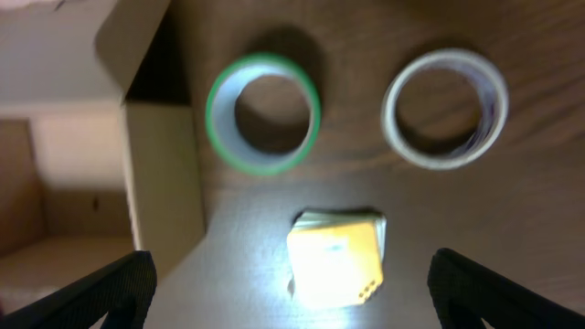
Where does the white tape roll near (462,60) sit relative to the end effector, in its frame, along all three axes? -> 131 millimeters to the right / 49 millimeters up / 167 millimeters forward
